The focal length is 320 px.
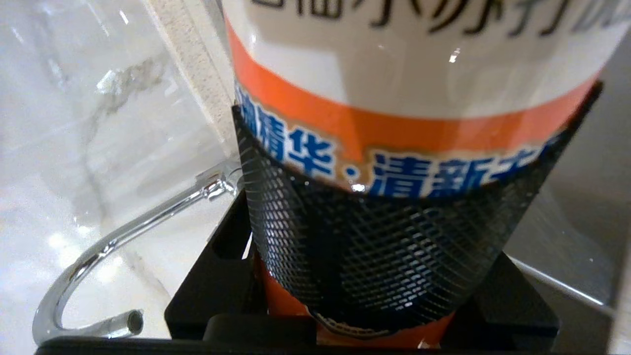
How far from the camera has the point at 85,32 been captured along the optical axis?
403mm

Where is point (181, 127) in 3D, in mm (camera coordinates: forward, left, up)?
(497, 210, 85)

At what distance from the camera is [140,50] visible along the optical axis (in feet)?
1.44

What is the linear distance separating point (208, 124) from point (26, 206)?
272mm

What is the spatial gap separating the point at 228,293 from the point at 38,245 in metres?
0.55

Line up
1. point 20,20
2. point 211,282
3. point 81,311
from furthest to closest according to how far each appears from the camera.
point 81,311
point 20,20
point 211,282

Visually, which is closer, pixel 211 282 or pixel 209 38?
pixel 211 282

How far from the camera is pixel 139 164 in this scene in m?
0.48

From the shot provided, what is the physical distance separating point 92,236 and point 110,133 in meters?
0.17

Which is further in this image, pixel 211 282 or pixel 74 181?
pixel 74 181

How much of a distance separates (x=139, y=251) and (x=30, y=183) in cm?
17.9

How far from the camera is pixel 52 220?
461 mm

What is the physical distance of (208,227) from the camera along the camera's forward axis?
0.56 m

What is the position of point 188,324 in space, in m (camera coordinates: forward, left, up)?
(0.075, 0.030, -0.033)

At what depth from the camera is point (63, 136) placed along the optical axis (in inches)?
16.77

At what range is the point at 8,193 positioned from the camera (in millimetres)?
425

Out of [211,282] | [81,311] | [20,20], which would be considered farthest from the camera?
[81,311]

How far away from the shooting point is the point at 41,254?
0.47 m

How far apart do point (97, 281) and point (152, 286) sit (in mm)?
84

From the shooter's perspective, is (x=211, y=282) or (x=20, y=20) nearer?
(x=211, y=282)

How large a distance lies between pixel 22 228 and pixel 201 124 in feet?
0.95

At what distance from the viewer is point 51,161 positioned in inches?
16.96

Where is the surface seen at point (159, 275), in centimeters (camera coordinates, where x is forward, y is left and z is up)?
(55.7, 27.6, -16.3)
